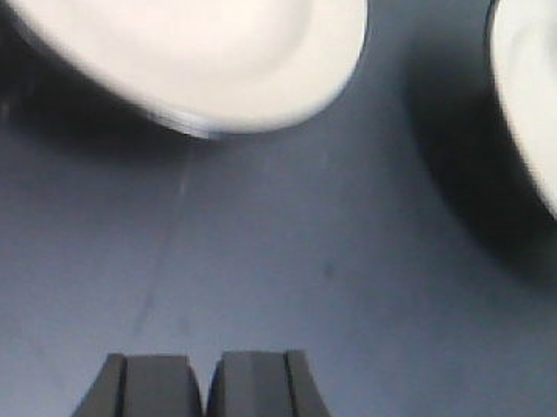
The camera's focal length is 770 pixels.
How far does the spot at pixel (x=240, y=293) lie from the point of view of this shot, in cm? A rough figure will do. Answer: ~36 centimeters
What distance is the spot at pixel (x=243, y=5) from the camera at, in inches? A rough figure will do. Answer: ~14 inches
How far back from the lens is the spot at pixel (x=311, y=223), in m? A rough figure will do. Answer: ~0.40 meters
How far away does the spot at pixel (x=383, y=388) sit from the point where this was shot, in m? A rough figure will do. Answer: ~0.39 meters
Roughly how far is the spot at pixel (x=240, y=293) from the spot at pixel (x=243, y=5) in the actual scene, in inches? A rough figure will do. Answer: ~5 inches
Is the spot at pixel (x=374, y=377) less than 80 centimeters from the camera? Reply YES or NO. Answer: YES
